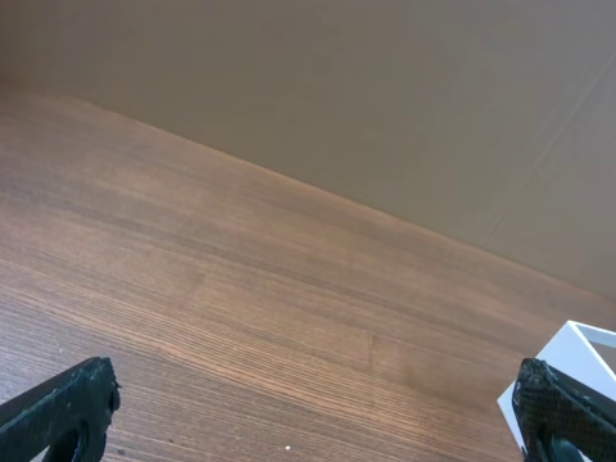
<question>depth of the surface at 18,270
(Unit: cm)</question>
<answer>around 31.1 cm</answer>
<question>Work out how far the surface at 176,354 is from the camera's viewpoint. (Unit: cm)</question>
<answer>around 29.7 cm</answer>
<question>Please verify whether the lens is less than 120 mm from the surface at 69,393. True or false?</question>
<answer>true</answer>
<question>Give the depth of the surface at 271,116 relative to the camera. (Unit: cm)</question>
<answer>around 58.5 cm</answer>
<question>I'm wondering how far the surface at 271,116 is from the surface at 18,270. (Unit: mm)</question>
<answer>around 371 mm</answer>
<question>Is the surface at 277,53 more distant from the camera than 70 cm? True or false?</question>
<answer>false</answer>
